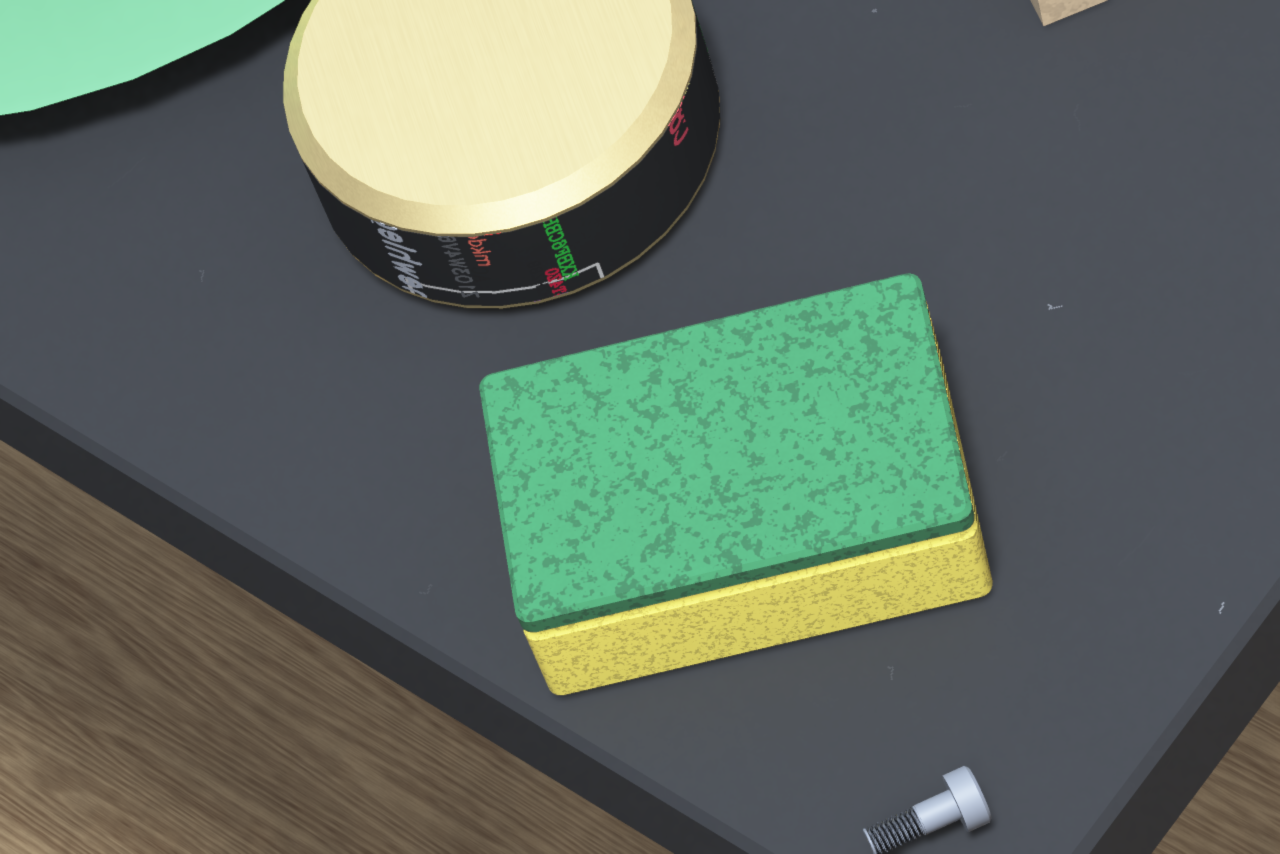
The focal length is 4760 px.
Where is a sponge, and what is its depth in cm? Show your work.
Pixel: (732, 485)
Edge pixels: (503, 538), (958, 431)
Apparent size = sqrt((958 - 503)^2 + (538 - 431)^2) = 467 px
Actual size: about 8.8 cm
Distance from the camera = focal length * actual size / apparent size = 4760 * 8.8 / 467 = 89.7 cm
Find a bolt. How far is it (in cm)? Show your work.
Pixel: (935, 813)
Edge pixels: (868, 843), (981, 792)
Apparent size = sqrt((981 - 868)^2 + (843 - 792)^2) = 124 px
Actual size: about 2.3 cm
Distance from the camera = focal length * actual size / apparent size = 4760 * 2.3 / 124 = 88.3 cm
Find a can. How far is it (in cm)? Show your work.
Pixel: (501, 137)
Edge pixels: (299, 154), (713, 154)
Apparent size = 713 - 299 = 414 px
Actual size: about 8.3 cm
Distance from the camera = focal length * actual size / apparent size = 4760 * 8.3 / 414 = 95.4 cm
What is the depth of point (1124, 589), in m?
0.898
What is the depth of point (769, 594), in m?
0.888
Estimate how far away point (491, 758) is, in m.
1.964
